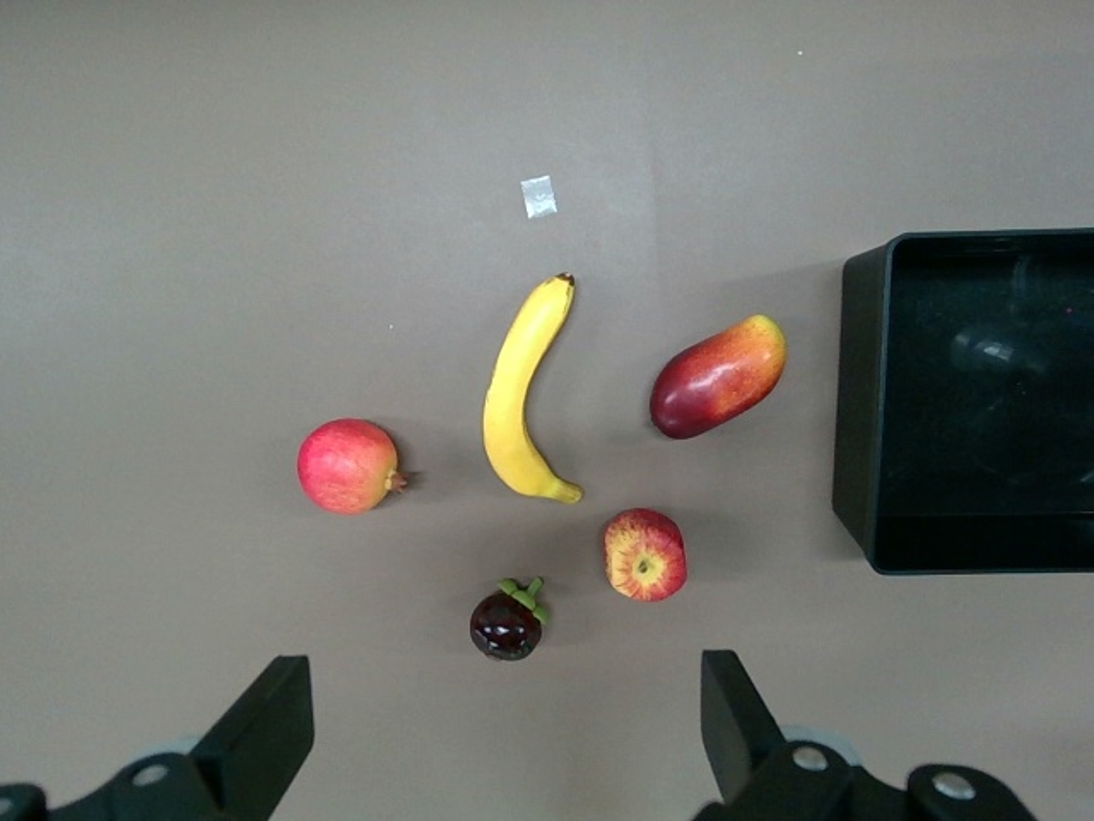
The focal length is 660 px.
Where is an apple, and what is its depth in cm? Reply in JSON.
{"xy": [645, 553], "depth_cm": 52.0}
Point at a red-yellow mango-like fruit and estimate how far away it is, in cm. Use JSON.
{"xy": [717, 377], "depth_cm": 49.2}
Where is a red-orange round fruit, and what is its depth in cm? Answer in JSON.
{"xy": [349, 467], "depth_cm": 51.4}
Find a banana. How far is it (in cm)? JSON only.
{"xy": [520, 397], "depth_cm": 52.9}
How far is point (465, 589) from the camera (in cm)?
59.6
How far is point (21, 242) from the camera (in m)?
0.56
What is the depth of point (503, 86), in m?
0.52
